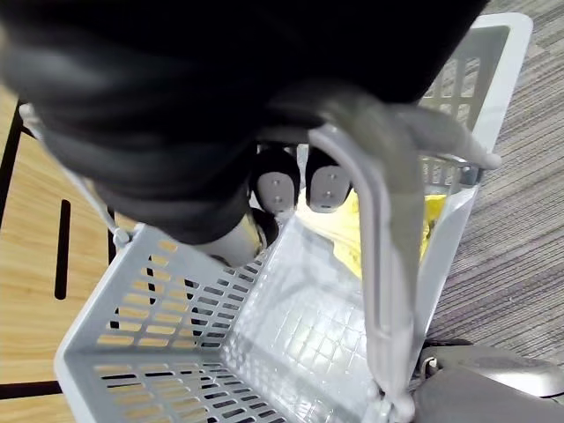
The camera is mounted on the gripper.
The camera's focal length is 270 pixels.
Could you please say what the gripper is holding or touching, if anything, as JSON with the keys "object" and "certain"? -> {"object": "possibly the yellow item in the basket", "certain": false}
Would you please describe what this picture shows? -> A black robotic arm or gripper reaches over a grey plastic basket with slotted sides and something yellow inside, with a wood-toned surface with dark slots on the left and grey striped carpet on the right.
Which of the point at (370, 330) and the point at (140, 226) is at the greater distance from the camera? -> I'd go with the point at (140, 226).
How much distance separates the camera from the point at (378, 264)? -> I'd estimate 65mm.
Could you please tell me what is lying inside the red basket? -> The basket is actually grey, and there is something yellow lying inside it.
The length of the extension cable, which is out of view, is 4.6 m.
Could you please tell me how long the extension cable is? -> The extension cable is 4.6 m long.
